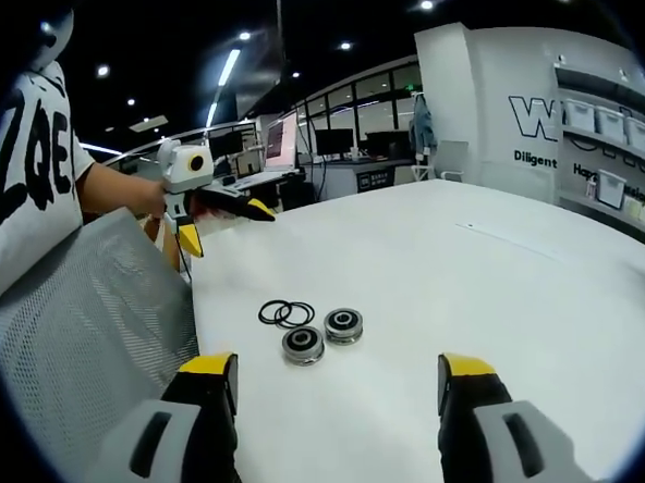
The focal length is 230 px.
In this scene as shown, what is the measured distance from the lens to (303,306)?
29.5 centimetres

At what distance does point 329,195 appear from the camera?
2.564 meters

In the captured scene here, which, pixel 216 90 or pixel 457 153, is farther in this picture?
pixel 216 90

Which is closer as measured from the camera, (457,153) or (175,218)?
(175,218)

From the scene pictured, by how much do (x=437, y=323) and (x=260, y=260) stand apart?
12.94 inches

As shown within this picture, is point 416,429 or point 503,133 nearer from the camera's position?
point 416,429

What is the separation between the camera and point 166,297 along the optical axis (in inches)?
11.10

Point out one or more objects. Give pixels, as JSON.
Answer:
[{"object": "metal wheels", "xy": [325, 333]}]

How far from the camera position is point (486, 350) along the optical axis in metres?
0.174

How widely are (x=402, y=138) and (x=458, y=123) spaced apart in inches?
33.24

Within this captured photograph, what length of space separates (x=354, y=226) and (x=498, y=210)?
0.489m

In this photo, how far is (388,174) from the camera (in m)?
2.280

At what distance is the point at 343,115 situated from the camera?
407.0 centimetres

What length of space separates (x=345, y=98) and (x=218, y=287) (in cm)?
455.0

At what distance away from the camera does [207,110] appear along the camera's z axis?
11.833 feet

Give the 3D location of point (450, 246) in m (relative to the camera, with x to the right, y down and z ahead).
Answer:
(0.247, 0.008, 0.398)

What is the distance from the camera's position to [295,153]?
79.9cm

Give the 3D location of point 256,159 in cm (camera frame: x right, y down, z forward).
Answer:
(-121.4, -151.5, 393.8)
